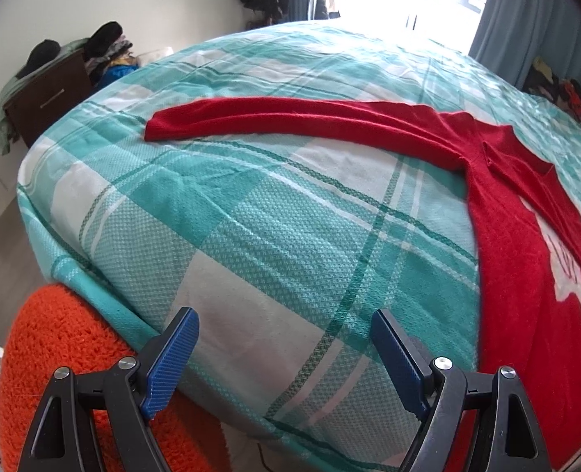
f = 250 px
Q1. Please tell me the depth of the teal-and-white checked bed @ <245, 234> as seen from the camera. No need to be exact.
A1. 0.13 m

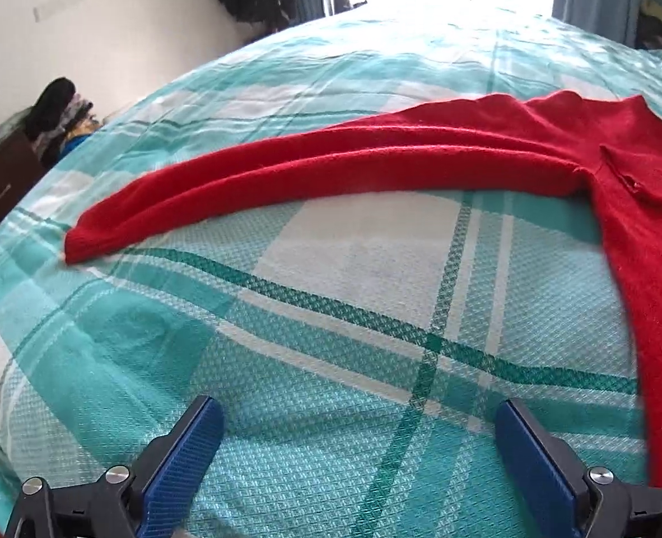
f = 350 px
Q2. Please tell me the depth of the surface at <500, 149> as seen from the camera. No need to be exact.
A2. 0.16 m

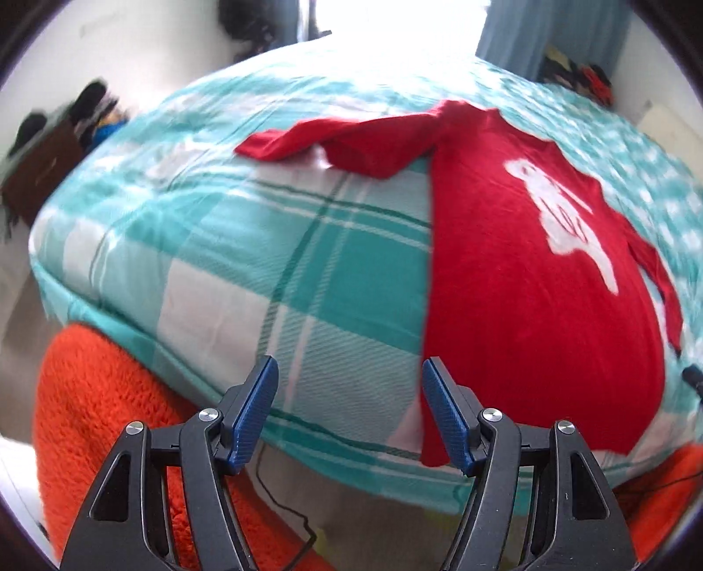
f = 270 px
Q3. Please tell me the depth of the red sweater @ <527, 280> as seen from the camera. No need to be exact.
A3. 0.17 m

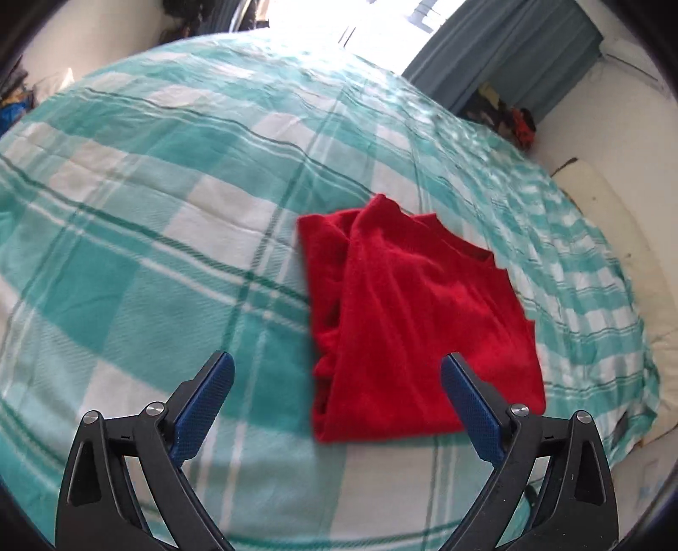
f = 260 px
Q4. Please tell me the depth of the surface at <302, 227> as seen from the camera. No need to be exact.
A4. 0.22 m

